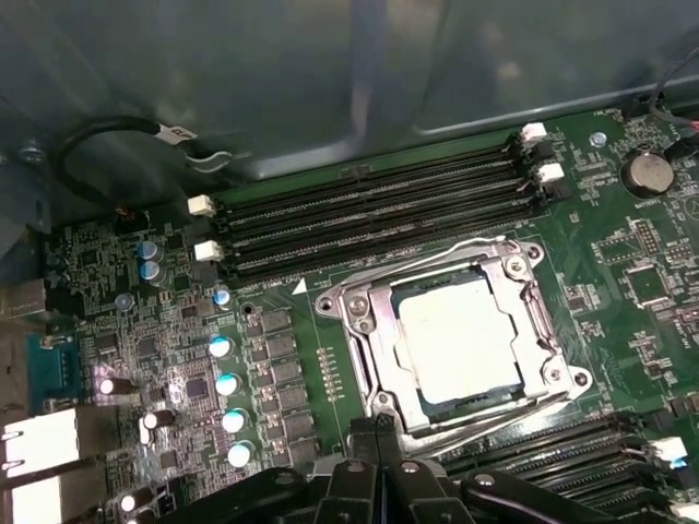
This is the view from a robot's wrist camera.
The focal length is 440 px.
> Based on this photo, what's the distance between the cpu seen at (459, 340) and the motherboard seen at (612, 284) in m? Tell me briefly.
Roughly 0.077 metres in a straight line.
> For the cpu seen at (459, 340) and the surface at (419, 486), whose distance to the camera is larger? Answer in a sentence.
I'd go with the cpu seen at (459, 340).
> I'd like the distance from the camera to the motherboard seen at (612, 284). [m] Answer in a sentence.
It's roughly 0.189 metres from the lens.
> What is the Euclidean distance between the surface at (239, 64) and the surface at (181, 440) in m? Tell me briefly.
About 0.138 metres.
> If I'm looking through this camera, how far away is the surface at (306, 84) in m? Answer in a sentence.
It's 0.151 metres away.
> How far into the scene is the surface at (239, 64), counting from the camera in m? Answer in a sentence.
The surface at (239, 64) sits about 0.135 metres away.
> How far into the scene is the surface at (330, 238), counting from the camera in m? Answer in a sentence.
I'd say 0.189 metres.
